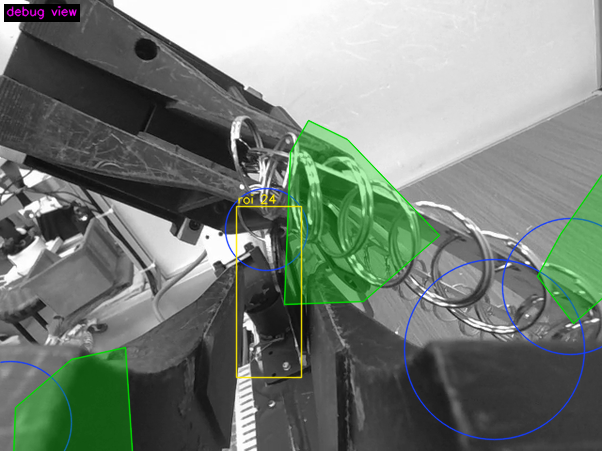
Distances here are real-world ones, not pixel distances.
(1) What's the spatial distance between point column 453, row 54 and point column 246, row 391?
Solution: 68.6 centimeters
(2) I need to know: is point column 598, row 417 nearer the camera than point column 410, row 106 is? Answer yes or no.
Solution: yes
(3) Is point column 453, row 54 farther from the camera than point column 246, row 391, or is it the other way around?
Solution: point column 453, row 54
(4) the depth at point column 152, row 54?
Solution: 13.6 centimeters
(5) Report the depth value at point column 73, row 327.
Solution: 85.9 centimeters
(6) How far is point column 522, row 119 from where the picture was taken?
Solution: 85.5 centimeters
